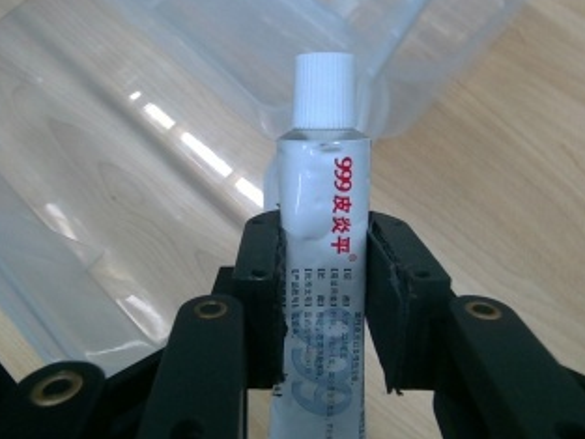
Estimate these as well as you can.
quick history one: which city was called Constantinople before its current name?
Istanbul was formerly called Constantinople.
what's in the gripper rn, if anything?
a white capped tube
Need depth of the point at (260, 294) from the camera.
~7.5 cm.
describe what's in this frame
A black two-jaw gripper holds a white tube with red lettering and a white cap, with clear plastic items behind it on a light wood-look surface.
